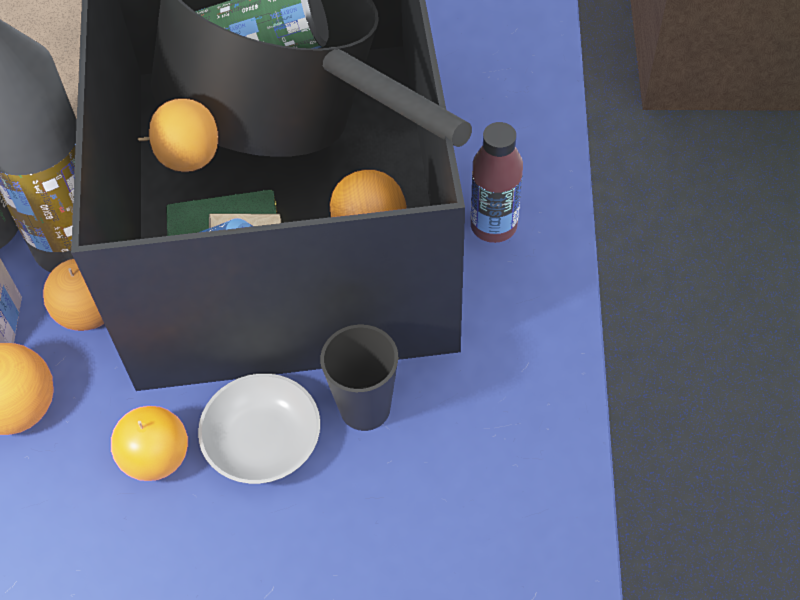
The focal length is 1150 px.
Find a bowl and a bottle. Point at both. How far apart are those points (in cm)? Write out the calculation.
Bowl: at (259, 428), depth ≈ 102.4 cm
Bottle: at (496, 184), depth ≈ 105.5 cm
Gap in the image plane ≈ 30.6 cm
Depth gap = 105.5 − 102.4 = 3.1 cm
Distance = √(gap in the image plane² + depth gap²) = √(30.6² + 3.1²) = 30.8 cm
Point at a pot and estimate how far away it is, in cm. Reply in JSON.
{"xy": [282, 80], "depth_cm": 101.2}
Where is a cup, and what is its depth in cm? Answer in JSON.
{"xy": [361, 368], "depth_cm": 102.2}
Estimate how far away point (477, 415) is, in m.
1.029
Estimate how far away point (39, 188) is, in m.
1.011
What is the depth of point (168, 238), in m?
0.872
